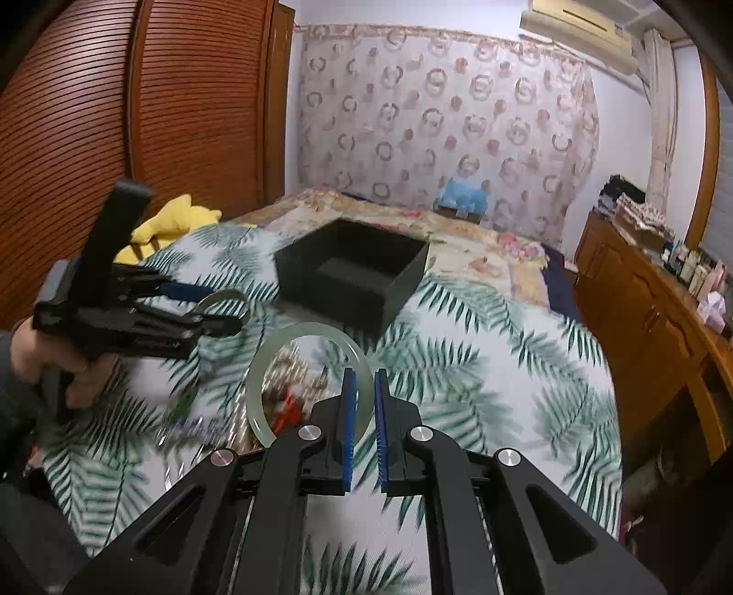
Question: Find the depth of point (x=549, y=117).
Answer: 129 centimeters

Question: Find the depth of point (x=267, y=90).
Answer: 104 centimeters

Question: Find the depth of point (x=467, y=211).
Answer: 180 centimeters

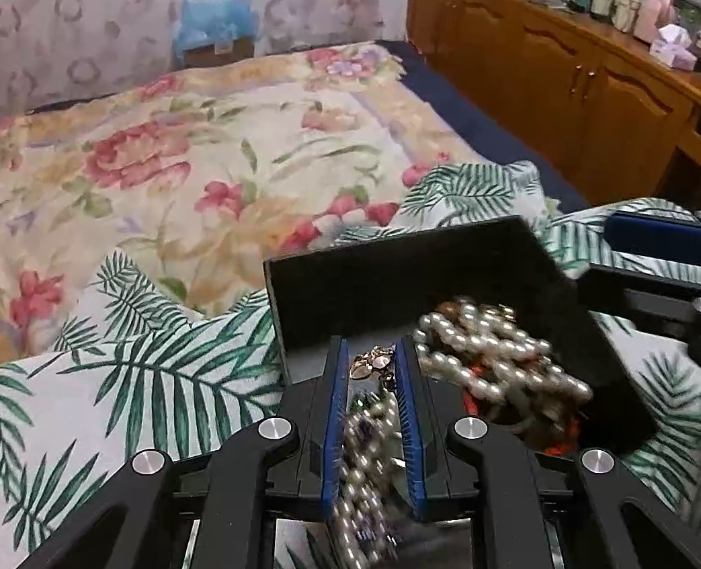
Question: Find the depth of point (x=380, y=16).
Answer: 175 centimeters

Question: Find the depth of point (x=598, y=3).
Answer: 112 centimeters

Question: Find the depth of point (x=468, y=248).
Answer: 19 centimeters

